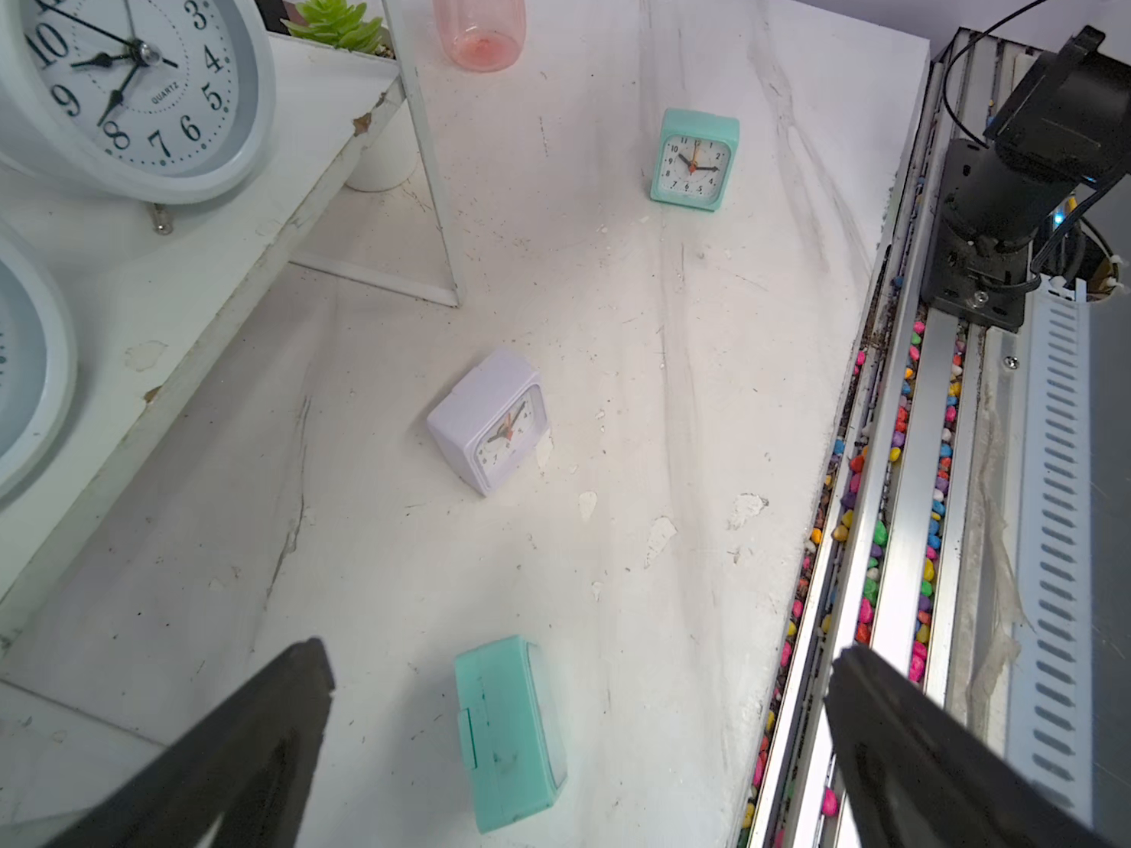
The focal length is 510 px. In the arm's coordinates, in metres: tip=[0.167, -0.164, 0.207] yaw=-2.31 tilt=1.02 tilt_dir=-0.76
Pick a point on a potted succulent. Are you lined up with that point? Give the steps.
Potted succulent: at (335, 24)
Spot straight below the gripper: (577, 704)
Gap right in the picture ~ -0.168 m
Gap up in the picture ~ 0.374 m
Picture right, in the arm's axes = (cos(yaw), sin(yaw)) = (cos(-2.31), sin(-2.31)) = (-0.674, -0.739)
Picture up, in the arm's axes = (-sin(yaw), cos(yaw)) = (0.739, -0.674)
Move = gap right * picture right + gap up * picture up = -0.168 * (-0.674, -0.739) + 0.374 * (0.739, -0.674) = (0.390, -0.128) m
New position = tip + move = (0.167, -0.164) + (0.390, -0.128) = (0.557, -0.292) m
Length of the move = sqrt(0.390**2 + (-0.128)**2) = 0.410 m
Lined up (within 0.02 m)? 0.410 >= 0.02, so no
